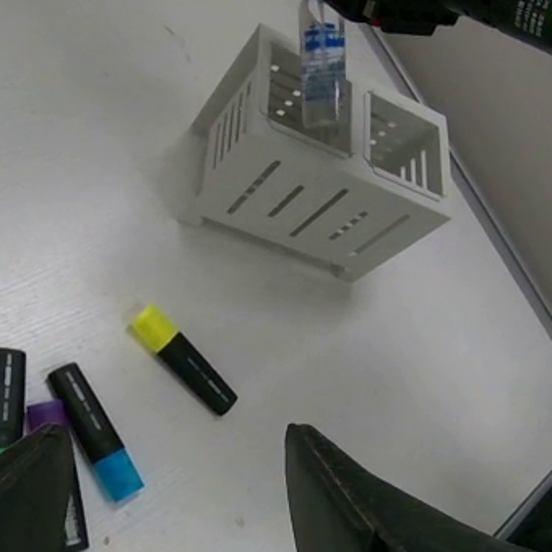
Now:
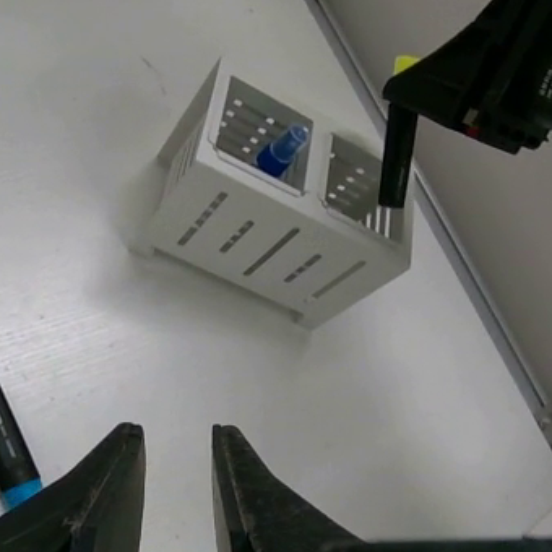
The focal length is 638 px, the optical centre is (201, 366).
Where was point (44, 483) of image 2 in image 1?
[127, 452]
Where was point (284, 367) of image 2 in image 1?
[329, 322]
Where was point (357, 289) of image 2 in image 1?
[399, 243]
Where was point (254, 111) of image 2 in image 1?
[289, 75]
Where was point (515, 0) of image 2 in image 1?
moved
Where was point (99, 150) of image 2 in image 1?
[136, 122]
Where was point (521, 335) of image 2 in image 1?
[540, 271]
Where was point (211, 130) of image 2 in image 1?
[262, 100]
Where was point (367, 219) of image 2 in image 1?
[402, 173]
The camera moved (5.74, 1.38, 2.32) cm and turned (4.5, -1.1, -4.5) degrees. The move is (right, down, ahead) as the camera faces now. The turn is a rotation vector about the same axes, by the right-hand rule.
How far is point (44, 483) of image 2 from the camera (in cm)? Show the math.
Same point in image 1: (127, 452)
Lens distortion: small
Corrected for the turn = (127, 452) rotated by (-4.5, 1.1, 4.5) degrees = (130, 498)
Disparity in x = 130 - 44 = 86 px
Pixels from centre = 130 - 201 = -71 px
Depth = (focal length · move right - pixels from centre · move ahead) / disparity = (638 · 5.74 - (-71) · 2.32) / 86 = (3662.12 - (-164.72)) / 86 = 3826.84 / 86 = 44.5 cm
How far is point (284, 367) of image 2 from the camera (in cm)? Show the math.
Same point in image 1: (329, 322)
Lens distortion: small
Corrected for the turn = (329, 322) rotated by (-4.5, 1.1, 4.5) degrees = (343, 383)
Disparity in x = 343 - 284 = 59 px
Pixels from centre = 343 - 201 = 142 px
Depth = (focal length · move right - pixels from centre · move ahead) / disparity = (638 · 5.74 - 142 · 2.32) / 59 = (3662.12 - 329.44) / 59 = 3332.68 / 59 = 56.5 cm
